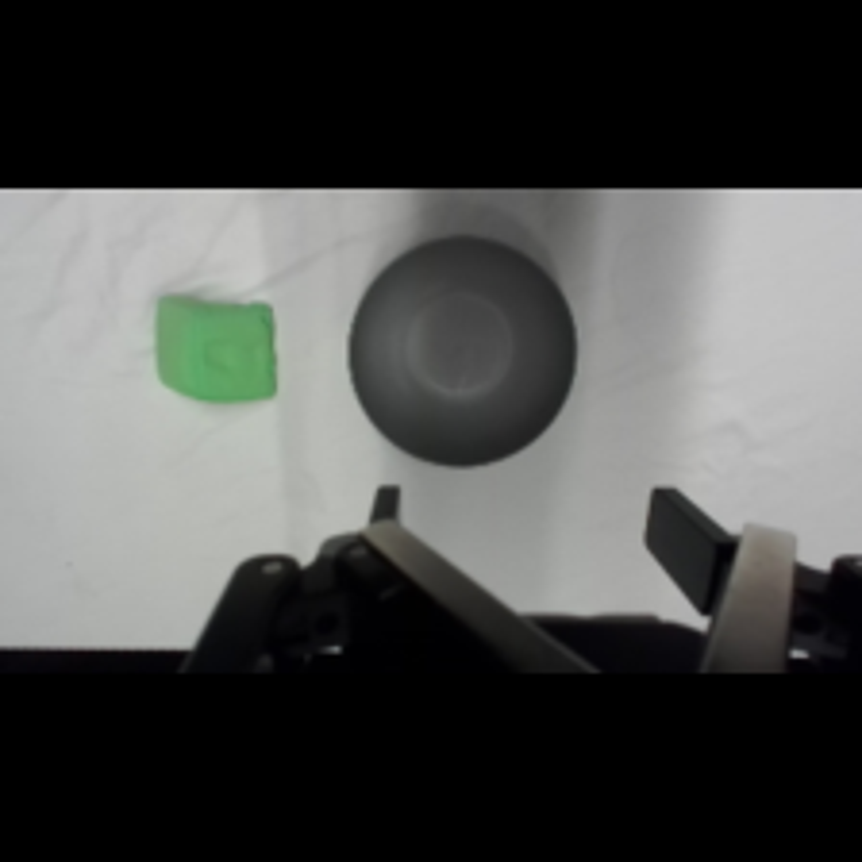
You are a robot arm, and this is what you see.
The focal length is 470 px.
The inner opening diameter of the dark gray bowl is 17 centimeters.
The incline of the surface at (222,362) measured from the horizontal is 38 deg.
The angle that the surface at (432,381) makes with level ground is 2 deg.
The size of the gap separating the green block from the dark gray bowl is 8 centimeters.
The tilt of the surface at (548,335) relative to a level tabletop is 59 deg.
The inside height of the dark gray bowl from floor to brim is 5 centimeters.
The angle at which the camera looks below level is 75 deg.
